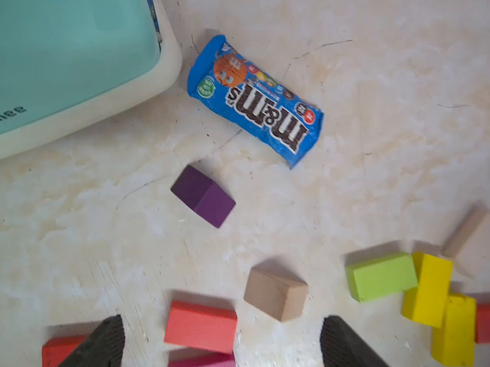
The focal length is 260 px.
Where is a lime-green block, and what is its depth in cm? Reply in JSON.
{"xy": [378, 277], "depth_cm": 24.0}
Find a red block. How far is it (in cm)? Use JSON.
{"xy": [202, 327], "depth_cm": 22.4}
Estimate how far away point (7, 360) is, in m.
0.222
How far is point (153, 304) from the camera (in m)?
0.235
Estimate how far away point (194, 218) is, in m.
0.244
